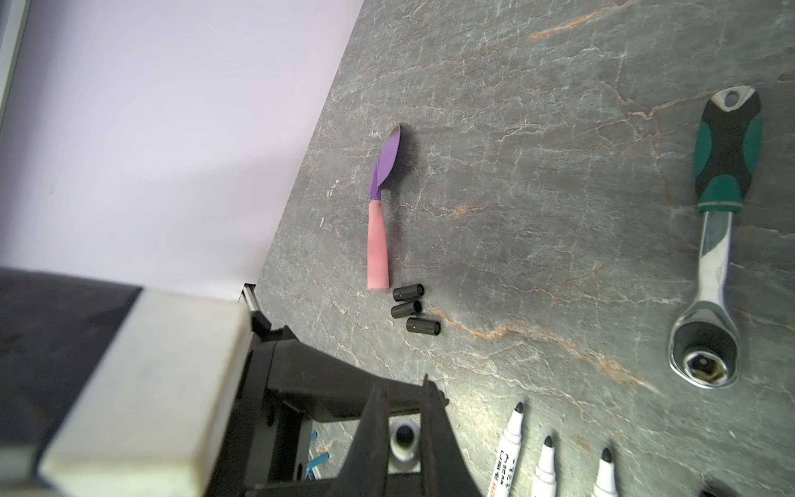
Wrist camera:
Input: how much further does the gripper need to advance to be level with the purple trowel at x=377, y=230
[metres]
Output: 0.235 metres.
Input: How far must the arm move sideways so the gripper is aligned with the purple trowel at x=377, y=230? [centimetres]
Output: 2.9 centimetres to the left.
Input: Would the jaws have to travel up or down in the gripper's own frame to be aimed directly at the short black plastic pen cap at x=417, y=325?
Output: Down.
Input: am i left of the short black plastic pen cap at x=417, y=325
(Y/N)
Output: Y.
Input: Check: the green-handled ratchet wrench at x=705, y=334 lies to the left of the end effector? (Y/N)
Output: N.
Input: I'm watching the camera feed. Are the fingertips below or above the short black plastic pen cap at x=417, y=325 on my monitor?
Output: Below.
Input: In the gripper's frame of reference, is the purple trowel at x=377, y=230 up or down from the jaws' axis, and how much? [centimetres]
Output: 4.7 centimetres down.
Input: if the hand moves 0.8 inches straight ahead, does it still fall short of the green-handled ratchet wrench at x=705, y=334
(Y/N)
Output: Y.
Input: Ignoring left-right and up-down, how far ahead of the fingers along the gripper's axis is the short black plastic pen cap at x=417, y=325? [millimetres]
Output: 150 millimetres.
